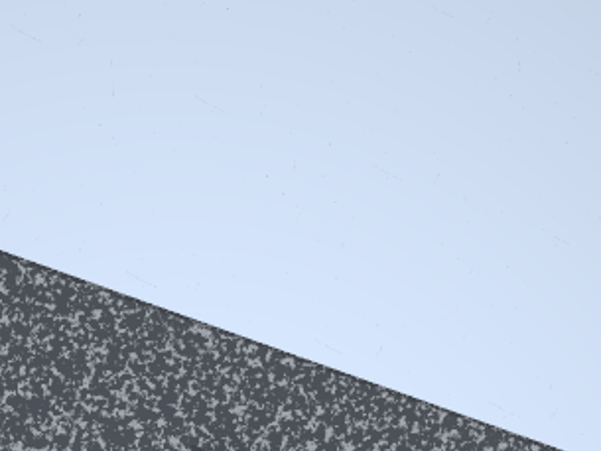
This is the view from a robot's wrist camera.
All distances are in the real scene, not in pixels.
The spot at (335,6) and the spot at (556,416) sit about 21.2 in from each other.
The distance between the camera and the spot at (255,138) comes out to 38.7 in.
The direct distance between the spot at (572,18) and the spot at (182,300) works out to 23.0 in.
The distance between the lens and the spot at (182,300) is 36.6 in.
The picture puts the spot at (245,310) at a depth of 36.8 in.
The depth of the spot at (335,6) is 40.6 in.
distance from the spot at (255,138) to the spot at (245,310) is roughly 7.7 in
